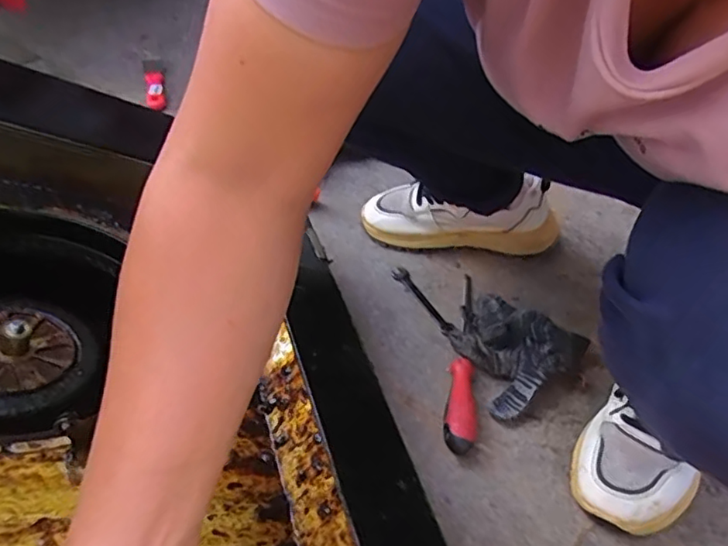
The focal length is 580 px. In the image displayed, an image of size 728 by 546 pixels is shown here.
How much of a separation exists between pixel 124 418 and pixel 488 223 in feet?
1.688

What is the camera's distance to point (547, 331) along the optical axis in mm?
601

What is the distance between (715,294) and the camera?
0.704ft

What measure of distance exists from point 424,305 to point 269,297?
38.8 cm

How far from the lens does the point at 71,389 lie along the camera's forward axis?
477 mm

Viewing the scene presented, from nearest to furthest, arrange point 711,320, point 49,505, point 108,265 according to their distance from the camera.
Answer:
point 711,320 → point 49,505 → point 108,265

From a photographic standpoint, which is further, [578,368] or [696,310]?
[578,368]

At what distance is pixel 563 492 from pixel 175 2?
108.1 cm

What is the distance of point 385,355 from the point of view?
64.3cm

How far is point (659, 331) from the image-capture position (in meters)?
0.237

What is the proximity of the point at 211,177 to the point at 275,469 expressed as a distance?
247 millimetres

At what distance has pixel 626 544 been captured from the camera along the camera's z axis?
48.5cm

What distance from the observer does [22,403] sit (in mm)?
457

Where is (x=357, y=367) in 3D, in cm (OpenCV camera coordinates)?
(-0.5, 7.7, 48.0)

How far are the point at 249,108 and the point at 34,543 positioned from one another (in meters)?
0.274

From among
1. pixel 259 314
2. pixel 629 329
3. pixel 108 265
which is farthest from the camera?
pixel 108 265

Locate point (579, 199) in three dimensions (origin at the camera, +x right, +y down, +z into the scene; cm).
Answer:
(30.7, -10.5, 81.5)

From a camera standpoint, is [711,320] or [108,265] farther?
[108,265]

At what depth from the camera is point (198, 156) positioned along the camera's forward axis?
28.0 centimetres

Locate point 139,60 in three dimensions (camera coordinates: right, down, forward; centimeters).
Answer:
(-41.5, -39.5, 110.8)

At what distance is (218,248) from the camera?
287 mm

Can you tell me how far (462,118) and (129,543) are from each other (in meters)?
0.388
